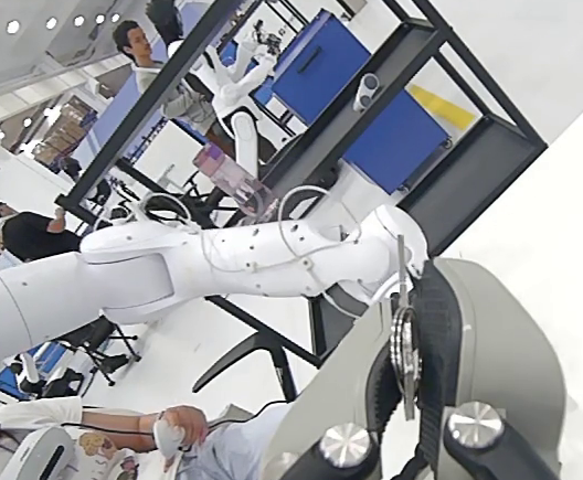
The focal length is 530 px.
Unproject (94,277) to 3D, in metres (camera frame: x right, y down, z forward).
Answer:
(-0.219, 0.043, 0.657)

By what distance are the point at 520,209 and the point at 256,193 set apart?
64.3cm

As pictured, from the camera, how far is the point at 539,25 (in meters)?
2.421

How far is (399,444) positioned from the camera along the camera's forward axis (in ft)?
2.025

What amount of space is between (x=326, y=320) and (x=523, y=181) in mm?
817

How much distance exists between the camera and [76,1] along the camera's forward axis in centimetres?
661.3

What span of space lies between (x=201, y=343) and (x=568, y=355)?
10.870ft

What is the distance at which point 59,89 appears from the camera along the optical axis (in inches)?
250.60

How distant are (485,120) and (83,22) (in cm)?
635.5

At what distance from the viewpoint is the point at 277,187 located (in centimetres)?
125.5

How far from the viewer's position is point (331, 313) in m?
1.457

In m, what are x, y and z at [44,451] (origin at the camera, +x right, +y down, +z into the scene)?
(-0.394, 0.338, 0.914)

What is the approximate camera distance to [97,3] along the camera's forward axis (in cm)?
666.8

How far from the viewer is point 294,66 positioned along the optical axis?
1.942 m

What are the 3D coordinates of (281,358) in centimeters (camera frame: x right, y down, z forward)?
(-3.1, 24.9, 115.3)

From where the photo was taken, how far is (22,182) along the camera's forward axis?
6.070m
